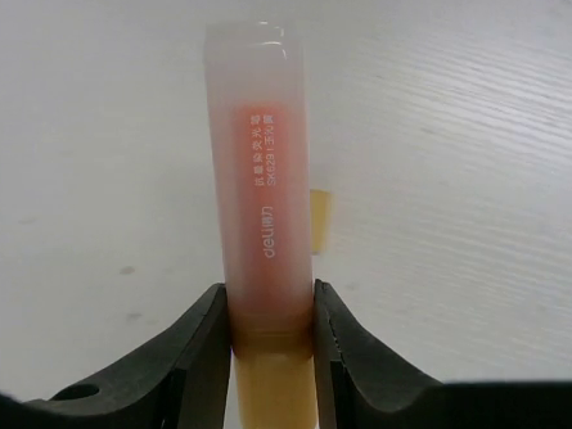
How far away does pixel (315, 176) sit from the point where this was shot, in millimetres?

Around 272 millimetres.

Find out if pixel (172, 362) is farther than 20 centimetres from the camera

No.

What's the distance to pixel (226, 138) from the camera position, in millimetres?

Pixel (226, 138) sits about 121 millimetres away.

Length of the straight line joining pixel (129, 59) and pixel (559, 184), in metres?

roughly 0.239 metres

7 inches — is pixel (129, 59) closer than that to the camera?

No.

